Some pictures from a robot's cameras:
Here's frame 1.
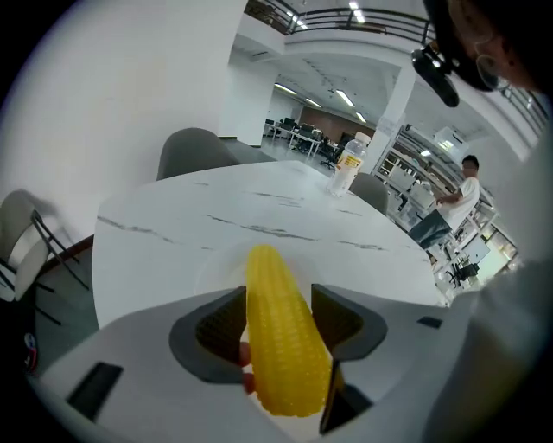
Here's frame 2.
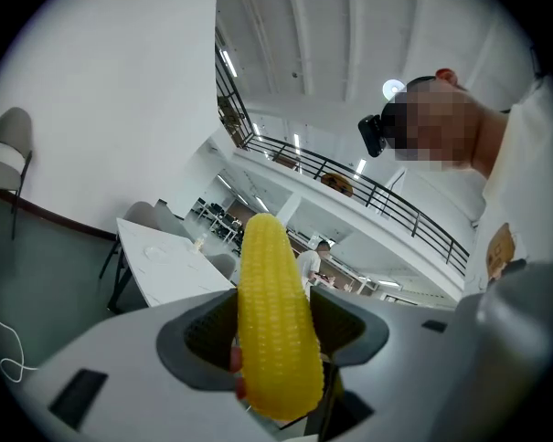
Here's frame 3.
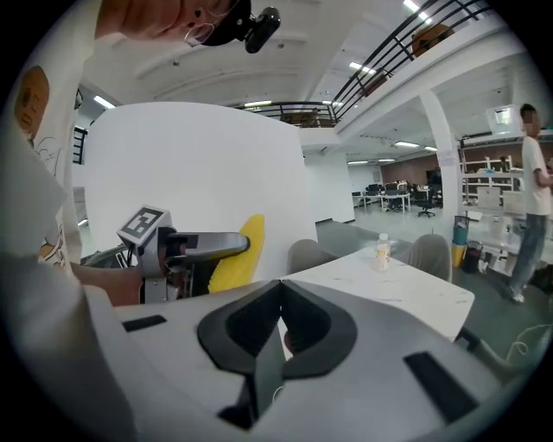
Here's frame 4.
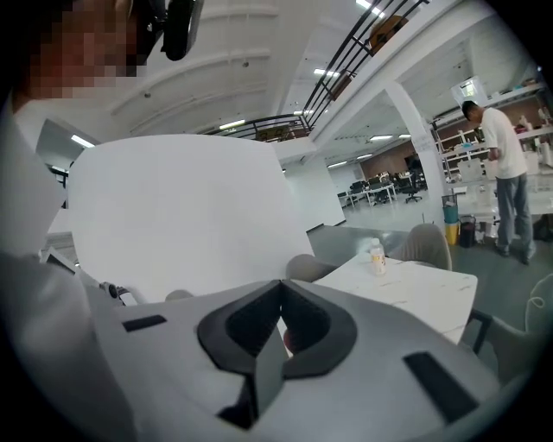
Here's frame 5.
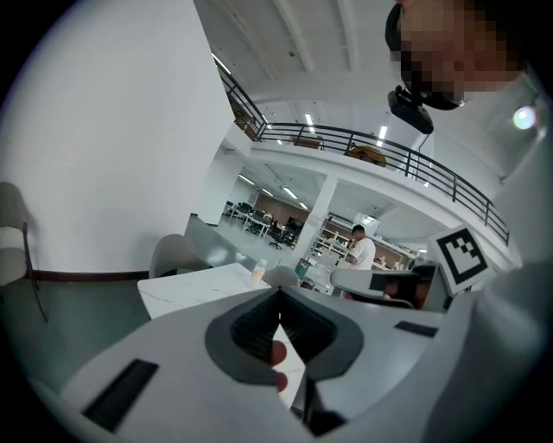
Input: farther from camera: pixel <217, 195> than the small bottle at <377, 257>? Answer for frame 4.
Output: Yep
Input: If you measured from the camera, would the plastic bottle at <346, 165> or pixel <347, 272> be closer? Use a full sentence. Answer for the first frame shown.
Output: Comparing the plastic bottle at <346, 165> and pixel <347, 272>, the smaller distance from the camera belongs to pixel <347, 272>.
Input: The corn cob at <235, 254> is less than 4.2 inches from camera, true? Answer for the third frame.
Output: Nope
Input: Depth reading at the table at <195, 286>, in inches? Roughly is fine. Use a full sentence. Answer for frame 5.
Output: The table at <195, 286> is at a depth of 21 inches.
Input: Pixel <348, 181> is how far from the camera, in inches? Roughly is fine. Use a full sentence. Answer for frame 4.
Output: Along the camera's viewing axis, pixel <348, 181> is 216 inches out.
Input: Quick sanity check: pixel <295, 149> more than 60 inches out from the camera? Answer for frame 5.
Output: Yep
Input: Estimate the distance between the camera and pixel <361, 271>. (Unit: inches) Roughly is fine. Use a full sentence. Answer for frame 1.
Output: The distance from the camera to pixel <361, 271> comes out to 8 inches.
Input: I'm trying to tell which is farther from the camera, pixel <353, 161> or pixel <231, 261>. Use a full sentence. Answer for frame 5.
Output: Of pixel <353, 161> and pixel <231, 261>, the more remote from the camera is pixel <231, 261>.
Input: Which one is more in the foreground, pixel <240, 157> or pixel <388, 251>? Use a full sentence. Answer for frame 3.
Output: Between pixel <240, 157> and pixel <388, 251>, the one more in the foreground is pixel <388, 251>.
